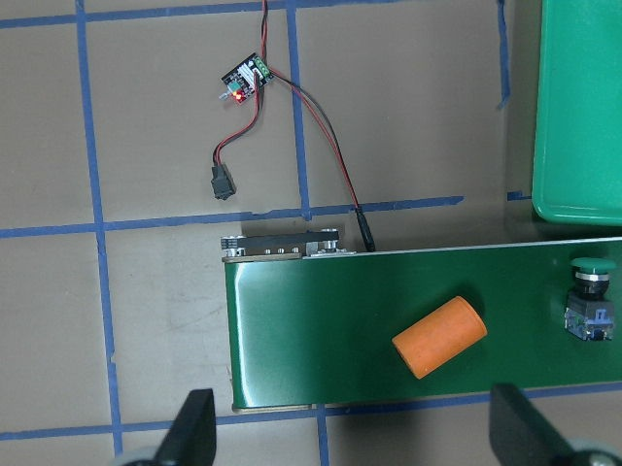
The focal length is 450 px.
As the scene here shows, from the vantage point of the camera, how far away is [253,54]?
0.509 metres

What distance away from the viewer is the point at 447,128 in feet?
1.732

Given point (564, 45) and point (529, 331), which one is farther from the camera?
point (564, 45)

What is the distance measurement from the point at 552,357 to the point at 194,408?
446 mm

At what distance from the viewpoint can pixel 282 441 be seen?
21.12 inches

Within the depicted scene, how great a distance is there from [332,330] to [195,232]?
0.199m

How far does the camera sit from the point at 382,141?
0.527 metres

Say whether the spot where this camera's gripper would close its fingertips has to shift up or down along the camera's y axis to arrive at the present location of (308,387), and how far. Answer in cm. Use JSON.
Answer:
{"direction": "down", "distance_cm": 10.0}

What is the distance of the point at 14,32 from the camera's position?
0.513 metres

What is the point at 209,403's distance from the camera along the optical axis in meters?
0.139

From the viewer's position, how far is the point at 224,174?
20.30 inches

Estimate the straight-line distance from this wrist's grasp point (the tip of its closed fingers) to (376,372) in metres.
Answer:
0.316

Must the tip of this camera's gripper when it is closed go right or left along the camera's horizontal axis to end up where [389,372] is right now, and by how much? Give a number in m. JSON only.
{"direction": "right", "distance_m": 0.064}

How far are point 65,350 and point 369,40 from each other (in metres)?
0.510

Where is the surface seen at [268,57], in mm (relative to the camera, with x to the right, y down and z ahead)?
(-54, -202, 520)

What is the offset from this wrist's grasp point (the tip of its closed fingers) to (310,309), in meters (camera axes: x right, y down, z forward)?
(-0.017, 0.020, 0.295)

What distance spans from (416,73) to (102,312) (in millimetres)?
462

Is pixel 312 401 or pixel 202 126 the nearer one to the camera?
pixel 312 401

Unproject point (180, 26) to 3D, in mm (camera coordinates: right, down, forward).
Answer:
(-155, -237, 517)

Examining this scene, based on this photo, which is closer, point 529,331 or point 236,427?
point 529,331

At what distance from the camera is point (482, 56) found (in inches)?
20.68

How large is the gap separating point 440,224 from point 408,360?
0.175 m

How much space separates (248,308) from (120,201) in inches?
8.16

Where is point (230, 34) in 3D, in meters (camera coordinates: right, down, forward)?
(-0.098, -0.229, 0.518)

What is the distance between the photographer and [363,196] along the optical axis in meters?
0.529
